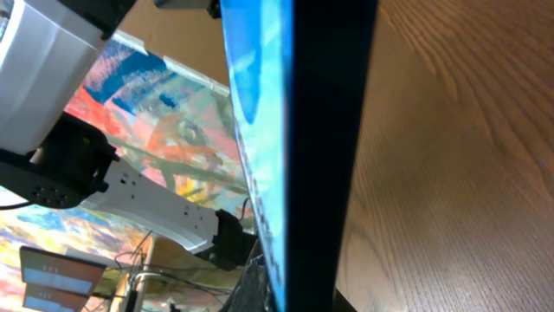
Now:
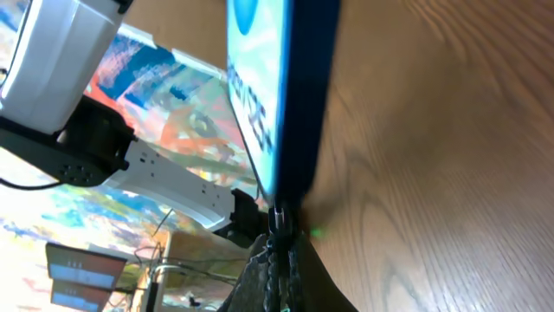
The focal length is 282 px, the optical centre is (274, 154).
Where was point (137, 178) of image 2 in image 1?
[116, 199]
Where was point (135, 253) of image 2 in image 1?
[115, 258]
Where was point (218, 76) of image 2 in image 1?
[210, 86]
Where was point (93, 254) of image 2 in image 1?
[70, 259]
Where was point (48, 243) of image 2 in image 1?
[23, 247]
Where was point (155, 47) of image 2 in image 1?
[146, 53]
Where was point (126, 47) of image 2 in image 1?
[116, 51]
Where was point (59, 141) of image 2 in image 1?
[32, 162]
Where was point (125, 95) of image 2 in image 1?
[112, 100]
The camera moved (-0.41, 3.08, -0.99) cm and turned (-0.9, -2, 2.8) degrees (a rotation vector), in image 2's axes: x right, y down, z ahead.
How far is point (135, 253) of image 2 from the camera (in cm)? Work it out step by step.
Match in image 1: (115, 258)
Lens distortion: small
Corrected for the turn = (115, 258) rotated by (0.9, 2, -2.8) degrees = (134, 258)
Disparity in y = 258 − 253 = 5 px, too small to triangulate
Estimated depth ≈ 170.8 cm
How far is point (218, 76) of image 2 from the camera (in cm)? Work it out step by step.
Match in image 1: (210, 86)
Lens distortion: small
Corrected for the turn = (210, 86) rotated by (0.9, 2, -2.8) degrees = (217, 85)
Disparity in y = 85 − 76 = 9 px, too small to triangulate
Estimated depth ≈ 93.1 cm
